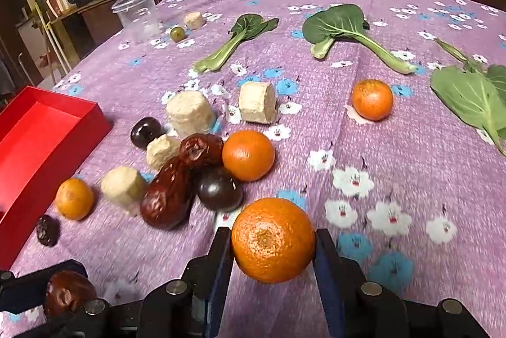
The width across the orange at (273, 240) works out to 0.034 m.
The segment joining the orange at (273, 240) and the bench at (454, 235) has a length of 0.118 m.
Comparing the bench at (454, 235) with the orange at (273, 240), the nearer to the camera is the orange.
